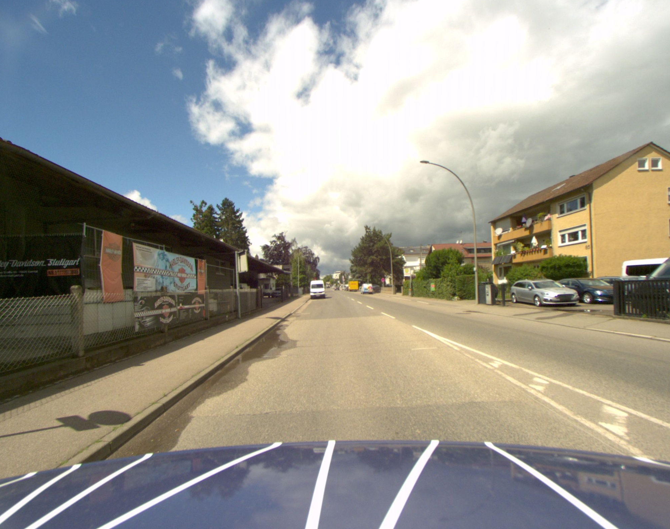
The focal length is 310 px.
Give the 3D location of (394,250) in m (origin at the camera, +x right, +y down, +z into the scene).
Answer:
(10.60, -2.42, 55.07)

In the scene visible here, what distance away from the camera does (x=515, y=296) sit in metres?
19.6

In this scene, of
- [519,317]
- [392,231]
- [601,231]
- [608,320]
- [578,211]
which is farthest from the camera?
[392,231]

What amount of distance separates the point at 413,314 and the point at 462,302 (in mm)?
9358

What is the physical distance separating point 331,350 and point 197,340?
14.4 ft

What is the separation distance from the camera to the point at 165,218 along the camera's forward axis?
11540mm

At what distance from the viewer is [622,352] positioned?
6.90 m

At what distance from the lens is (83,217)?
10505 millimetres

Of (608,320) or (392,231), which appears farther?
(392,231)

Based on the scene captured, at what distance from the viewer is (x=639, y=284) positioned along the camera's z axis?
10260 mm

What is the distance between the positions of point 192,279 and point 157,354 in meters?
5.53

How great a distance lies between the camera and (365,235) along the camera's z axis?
186 feet

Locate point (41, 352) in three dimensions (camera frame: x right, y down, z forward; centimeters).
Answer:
(-652, 196, 657)

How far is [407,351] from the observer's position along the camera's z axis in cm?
737

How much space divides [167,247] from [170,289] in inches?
372

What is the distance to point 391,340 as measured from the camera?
891 centimetres

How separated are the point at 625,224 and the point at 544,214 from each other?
6.29 m

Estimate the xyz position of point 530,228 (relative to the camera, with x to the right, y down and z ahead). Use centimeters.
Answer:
(2064, -363, 3290)

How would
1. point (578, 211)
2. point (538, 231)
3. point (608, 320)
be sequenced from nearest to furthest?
point (608, 320)
point (578, 211)
point (538, 231)

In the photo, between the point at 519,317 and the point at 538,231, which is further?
the point at 538,231

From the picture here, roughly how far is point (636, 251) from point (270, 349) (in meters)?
31.8

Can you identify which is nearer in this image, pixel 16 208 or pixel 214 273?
pixel 16 208

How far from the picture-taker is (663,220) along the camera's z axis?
84.7 feet
